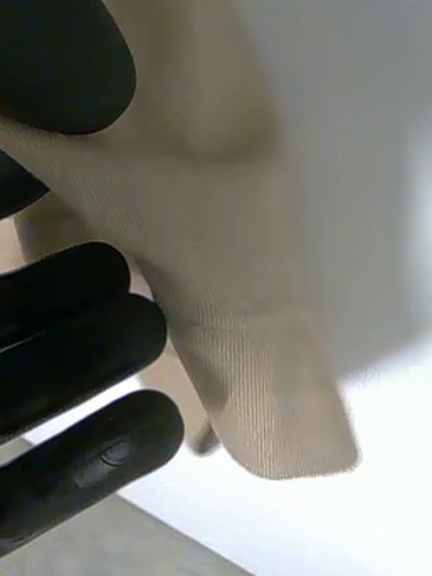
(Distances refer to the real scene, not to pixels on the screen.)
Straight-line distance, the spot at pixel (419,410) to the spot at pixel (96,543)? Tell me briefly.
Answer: Looks like 14.9 inches.
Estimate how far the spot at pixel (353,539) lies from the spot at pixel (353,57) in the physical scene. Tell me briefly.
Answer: ~11.1 inches
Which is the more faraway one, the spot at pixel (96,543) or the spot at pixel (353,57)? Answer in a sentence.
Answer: The spot at pixel (96,543) is more distant.
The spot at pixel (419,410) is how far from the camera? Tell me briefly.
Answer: Depth: 9.3 inches.
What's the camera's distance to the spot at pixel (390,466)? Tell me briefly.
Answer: Depth: 10.9 inches.
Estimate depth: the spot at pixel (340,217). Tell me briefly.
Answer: Depth: 7.4 inches.
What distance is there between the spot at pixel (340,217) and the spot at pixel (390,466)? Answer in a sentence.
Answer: My estimate is 5.2 inches.
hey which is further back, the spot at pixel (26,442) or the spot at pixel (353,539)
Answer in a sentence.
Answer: The spot at pixel (26,442) is deeper.
